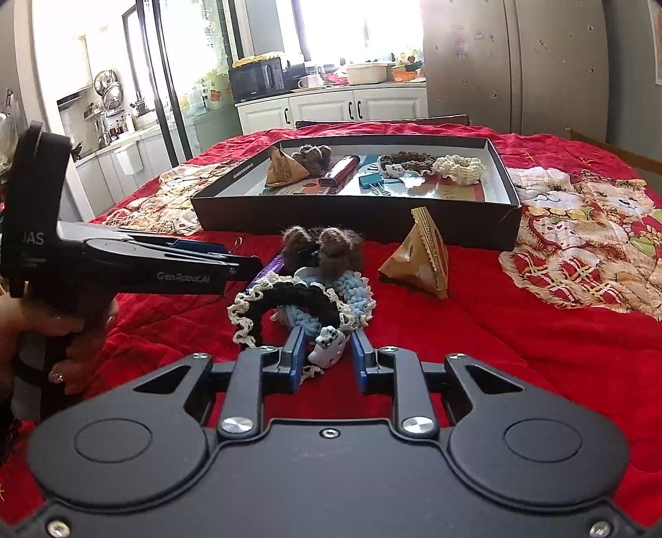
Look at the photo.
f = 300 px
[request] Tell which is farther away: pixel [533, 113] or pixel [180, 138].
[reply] pixel [180, 138]
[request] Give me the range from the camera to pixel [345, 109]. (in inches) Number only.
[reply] 68.7
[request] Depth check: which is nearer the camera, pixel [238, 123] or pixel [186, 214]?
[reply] pixel [186, 214]
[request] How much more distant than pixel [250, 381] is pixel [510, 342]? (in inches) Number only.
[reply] 3.1
